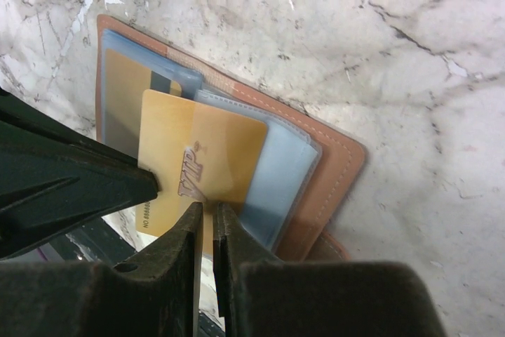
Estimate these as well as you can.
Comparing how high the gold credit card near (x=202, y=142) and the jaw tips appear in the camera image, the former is higher.
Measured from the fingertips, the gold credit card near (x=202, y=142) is 33 mm away.
